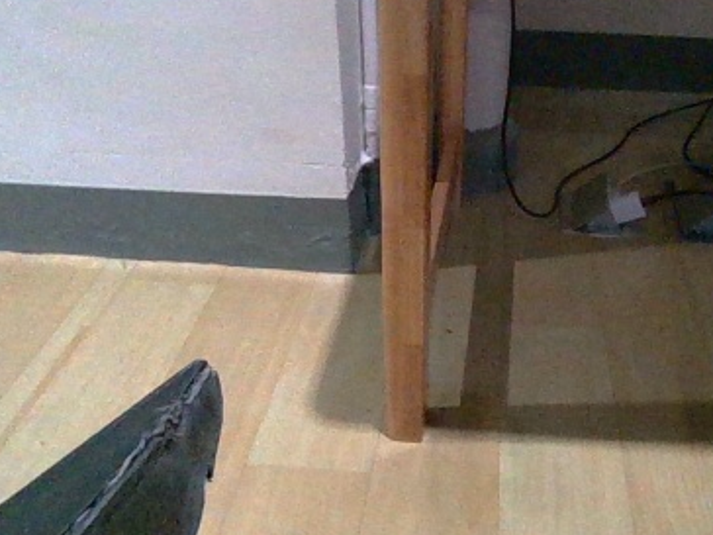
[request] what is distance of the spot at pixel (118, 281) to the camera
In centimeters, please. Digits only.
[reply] 103.9
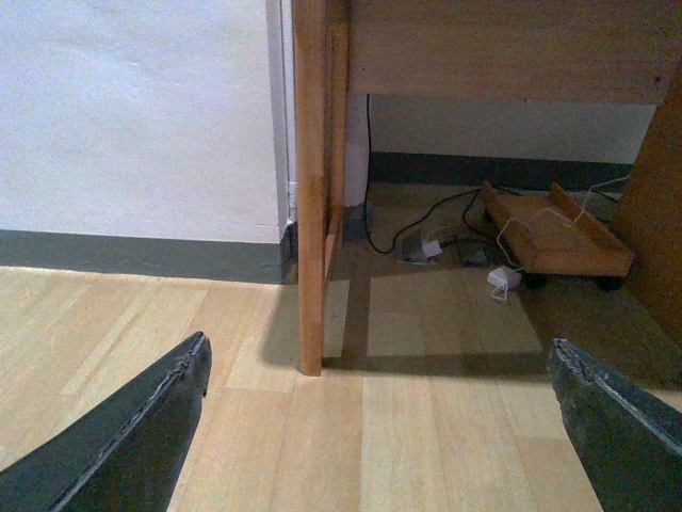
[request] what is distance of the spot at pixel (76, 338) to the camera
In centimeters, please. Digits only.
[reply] 83.7
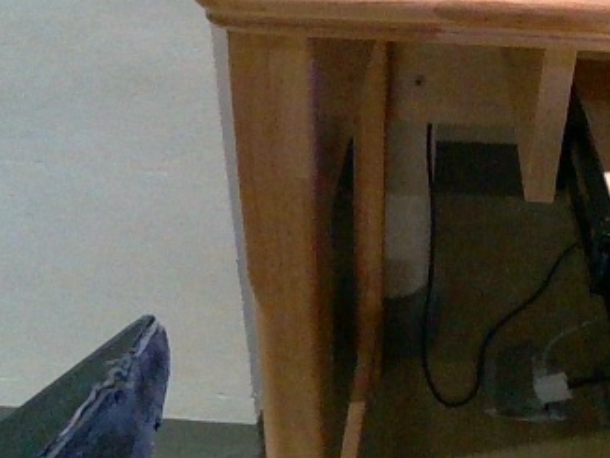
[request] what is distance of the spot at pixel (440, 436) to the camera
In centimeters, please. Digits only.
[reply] 103.4
